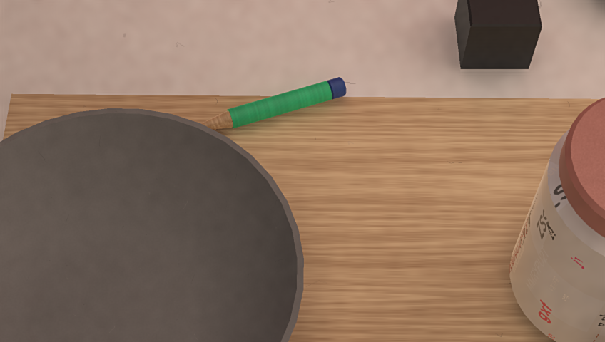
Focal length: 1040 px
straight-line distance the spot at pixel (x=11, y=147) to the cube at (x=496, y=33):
25.8 centimeters
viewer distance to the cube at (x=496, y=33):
55.5 centimeters
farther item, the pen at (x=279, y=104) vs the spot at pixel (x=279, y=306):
the pen at (x=279, y=104)
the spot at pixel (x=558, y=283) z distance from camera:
45.2 centimeters
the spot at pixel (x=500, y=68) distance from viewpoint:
58.0 centimeters
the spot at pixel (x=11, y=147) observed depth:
50.2 centimeters
